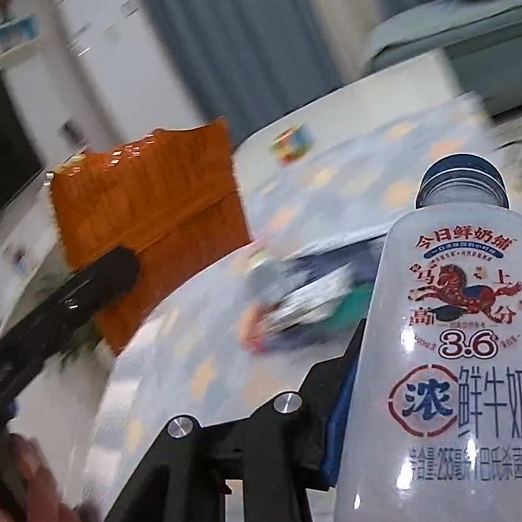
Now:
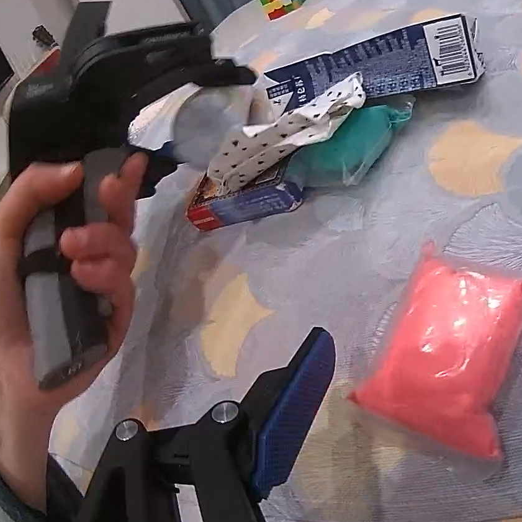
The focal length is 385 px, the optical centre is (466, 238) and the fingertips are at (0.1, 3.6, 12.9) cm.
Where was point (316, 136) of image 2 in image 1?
[322, 316]
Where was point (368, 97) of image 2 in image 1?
[358, 282]
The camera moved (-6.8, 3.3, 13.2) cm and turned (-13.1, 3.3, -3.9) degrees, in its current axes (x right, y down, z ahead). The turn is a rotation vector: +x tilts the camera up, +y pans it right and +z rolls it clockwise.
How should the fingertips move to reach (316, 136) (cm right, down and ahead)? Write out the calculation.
Match in image 1: (322, 316)
Lens distortion: too large to triangulate
Depth ≈ 15.9 cm
Right of the camera ≈ -6.8 cm
Down from the camera ≈ -4.6 cm
Offset = (right, down, depth) - fingertips = (-6.8, -4.6, 15.9) - (0.1, 3.6, 12.9) = (-6.9, -8.2, 3.0) cm
Between the fingers? no
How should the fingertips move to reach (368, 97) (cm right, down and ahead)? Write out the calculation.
Match in image 1: (358, 282)
Lens distortion: too large to triangulate
Depth ≈ 20.4 cm
Right of the camera ≈ -5.6 cm
Down from the camera ≈ -8.1 cm
Offset = (right, down, depth) - fingertips = (-5.6, -8.1, 20.4) - (0.1, 3.6, 12.9) = (-5.7, -11.7, 7.5) cm
Between the fingers? no
